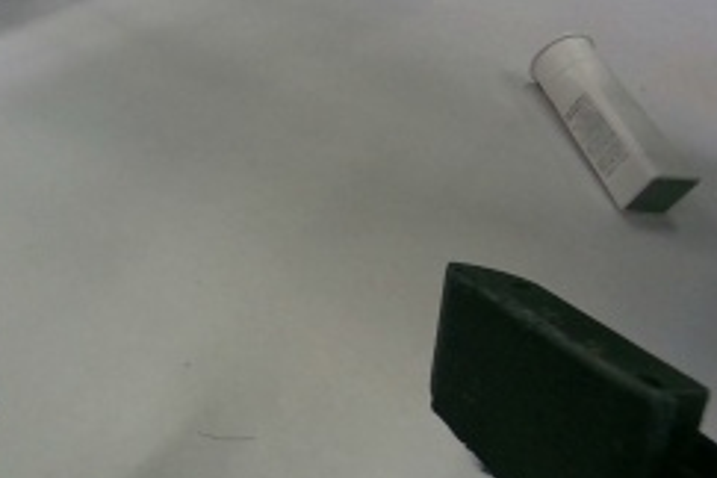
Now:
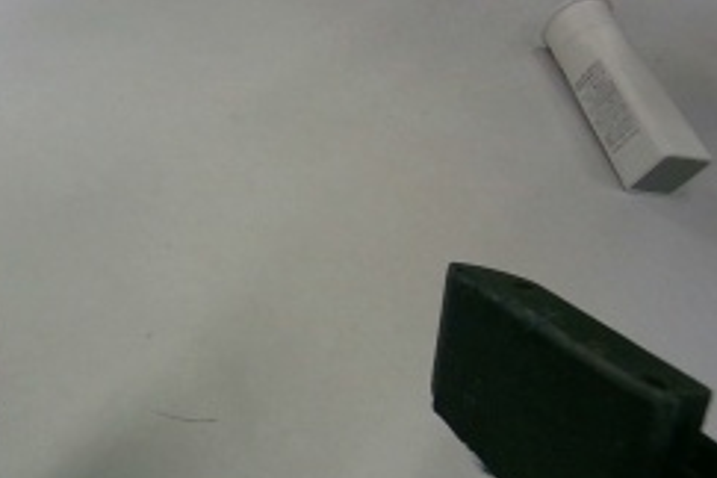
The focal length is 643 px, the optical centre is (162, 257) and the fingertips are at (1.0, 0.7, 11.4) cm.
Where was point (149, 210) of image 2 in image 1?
[171, 245]
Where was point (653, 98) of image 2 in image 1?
[639, 125]
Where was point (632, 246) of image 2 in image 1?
[631, 262]
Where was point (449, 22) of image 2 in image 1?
[443, 63]
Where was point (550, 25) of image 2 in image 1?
[537, 62]
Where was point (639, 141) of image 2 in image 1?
[629, 165]
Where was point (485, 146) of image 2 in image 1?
[484, 175]
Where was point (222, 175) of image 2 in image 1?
[237, 210]
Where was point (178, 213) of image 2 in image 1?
[198, 246]
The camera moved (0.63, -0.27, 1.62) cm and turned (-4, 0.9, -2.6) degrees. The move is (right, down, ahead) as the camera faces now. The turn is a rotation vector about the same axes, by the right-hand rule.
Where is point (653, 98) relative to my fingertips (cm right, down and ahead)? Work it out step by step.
Same point in image 1: (639, 125)
Lens distortion: small
Corrected for the turn = (639, 125) rotated by (4, -0.9, 2.6) degrees = (637, 101)
Disparity in x = 637 - 653 = -16 px
Pixels from centre = 637 - 162 = 475 px
Depth = (focal length * move right - pixels from centre * move ahead) / disparity = (643 * 0.63 - 475 * 1.62) / (-16) = (405.09 - 769.5) / (-16) = -364.41 / (-16) = 22.8 cm
Right of the camera: about 17.6 cm
Down from the camera: about -5.7 cm
Offset = (right, down, depth) - fingertips = (17.6, -5.7, 22.8) - (1.0, 0.7, 11.4) = (16.6, -6.4, 11.4) cm
If I closed now, would that point be between the fingertips? no
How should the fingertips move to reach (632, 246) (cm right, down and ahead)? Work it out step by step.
Same point in image 1: (631, 262)
Lens distortion: small
Corrected for the turn = (631, 262) rotated by (4, -0.9, 2.6) degrees = (616, 238)
Disparity in x = 616 - 632 = -16 px
Pixels from centre = 616 - 162 = 454 px
Depth = (focal length * move right - pixels from centre * move ahead) / disparity = (643 * 0.63 - 454 * 1.62) / (-16) = (405.09 - 735.48) / (-16) = -330.39 / (-16) = 20.6 cm
Right of the camera: about 15.3 cm
Down from the camera: about -0.4 cm
Offset = (right, down, depth) - fingertips = (15.3, -0.4, 20.6) - (1.0, 0.7, 11.4) = (14.3, -1.1, 9.2) cm
If I closed now, would that point be between the fingertips? no
